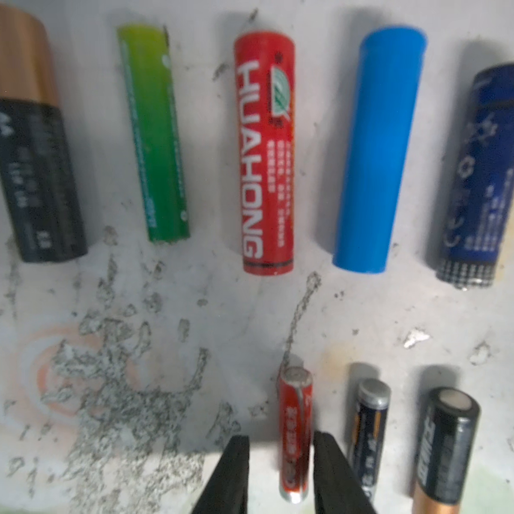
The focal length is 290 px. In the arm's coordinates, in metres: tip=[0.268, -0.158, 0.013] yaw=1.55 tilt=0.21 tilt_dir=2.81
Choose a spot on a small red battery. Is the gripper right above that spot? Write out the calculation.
Small red battery: pixel (295, 445)
Spot straight below the gripper: (282, 435)
Offset right in the picture ≈ 0.004 m
Offset up in the picture ≈ 0.002 m
Picture right, in the arm's axes = (cos(yaw), sin(yaw)) = (cos(1.55), sin(1.55)) = (0.021, 1.000)
Picture up, in the arm's axes = (-sin(yaw), cos(yaw)) = (-1.000, 0.021)
Move = offset right * picture right + offset up * picture up = 0.004 * (0.021, 1.000) + 0.002 * (-1.000, 0.021) = (-0.002, 0.004) m
Target = tip + move = (0.268, -0.158) + (-0.002, 0.004) = (0.266, -0.154) m
Length of the move = sqrt((-0.002)^2 + 0.004^2) = 0.004 m
Lined up (within 0.02 m)? 0.004 < 0.02, so yes
